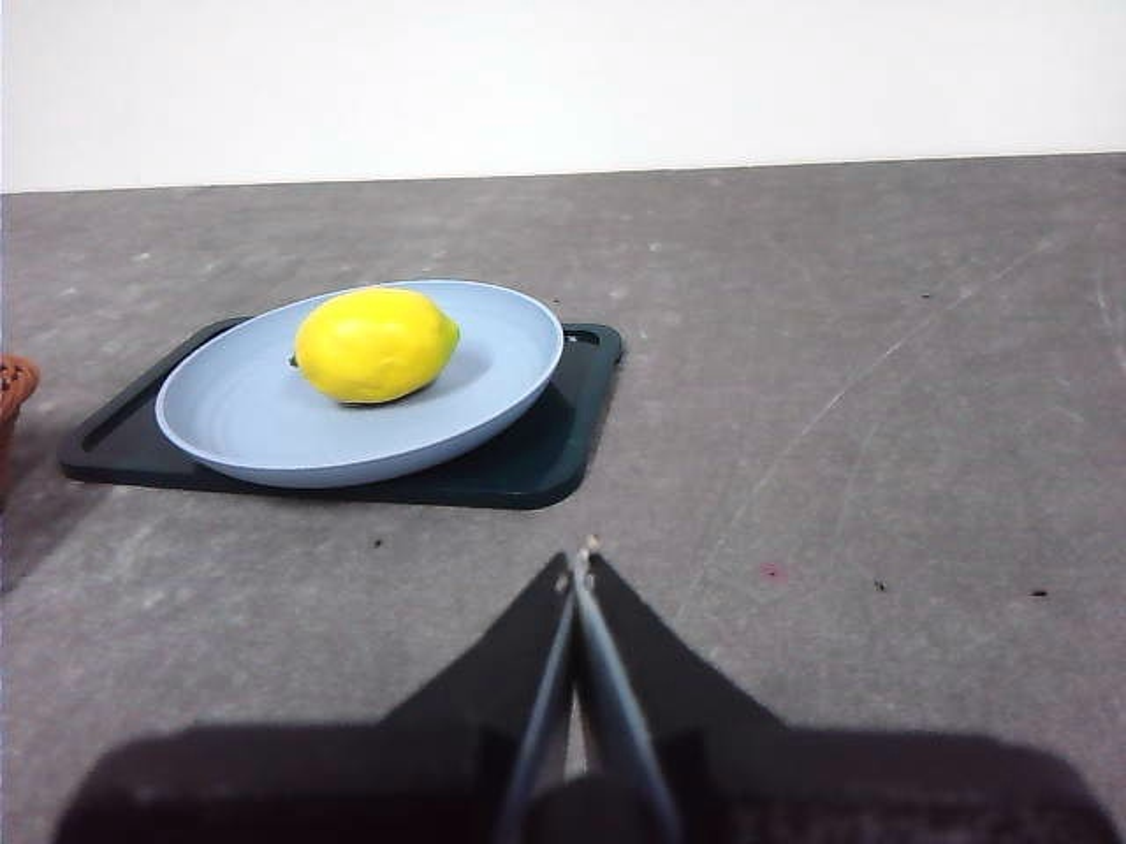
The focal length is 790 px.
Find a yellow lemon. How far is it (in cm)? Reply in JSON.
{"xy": [373, 345], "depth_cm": 38.5}
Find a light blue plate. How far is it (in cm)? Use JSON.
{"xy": [229, 419], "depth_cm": 40.9}
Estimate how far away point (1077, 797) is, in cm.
5.3
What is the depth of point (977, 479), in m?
0.339
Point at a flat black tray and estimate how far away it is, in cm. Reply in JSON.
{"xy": [546, 461], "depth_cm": 36.6}
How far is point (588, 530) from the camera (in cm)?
33.3
